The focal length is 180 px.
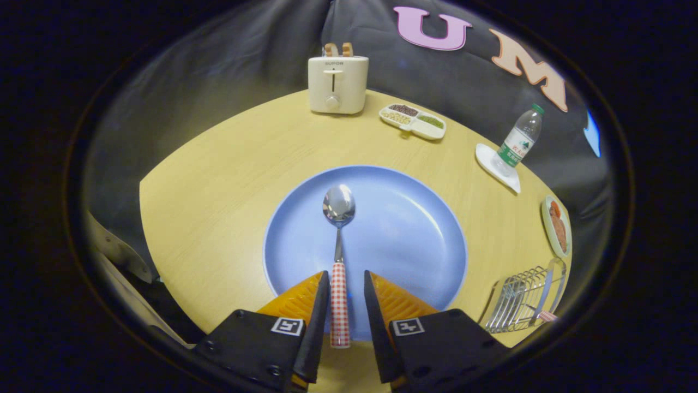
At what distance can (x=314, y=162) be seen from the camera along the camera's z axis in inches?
10.91

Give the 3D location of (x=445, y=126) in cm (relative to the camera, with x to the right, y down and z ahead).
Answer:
(23.9, -22.7, 37.2)

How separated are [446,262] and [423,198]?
9.8cm

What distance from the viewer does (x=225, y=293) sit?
14.2 centimetres

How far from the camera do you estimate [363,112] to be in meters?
0.396

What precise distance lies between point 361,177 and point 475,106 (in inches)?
22.23

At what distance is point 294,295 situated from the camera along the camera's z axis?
0.336 feet

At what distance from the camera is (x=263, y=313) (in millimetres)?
73

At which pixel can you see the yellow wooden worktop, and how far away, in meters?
(218, 180), 0.239 meters

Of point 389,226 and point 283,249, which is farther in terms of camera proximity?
point 389,226

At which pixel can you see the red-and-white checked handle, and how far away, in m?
[339, 273], 0.147 m

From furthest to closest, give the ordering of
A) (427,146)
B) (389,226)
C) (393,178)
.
(427,146), (393,178), (389,226)

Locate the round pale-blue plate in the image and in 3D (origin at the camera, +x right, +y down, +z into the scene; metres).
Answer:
[414, 229], at (0.074, 0.036, 0.203)

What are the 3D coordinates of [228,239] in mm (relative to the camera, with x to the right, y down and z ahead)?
(-159, 53, 185)

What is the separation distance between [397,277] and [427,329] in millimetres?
115

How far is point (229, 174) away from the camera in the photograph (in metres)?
0.248

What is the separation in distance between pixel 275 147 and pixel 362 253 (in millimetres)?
264

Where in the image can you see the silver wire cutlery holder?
(521, 300)

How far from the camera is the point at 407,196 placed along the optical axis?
230mm

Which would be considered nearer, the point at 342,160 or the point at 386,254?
the point at 386,254

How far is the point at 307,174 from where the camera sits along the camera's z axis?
259 mm
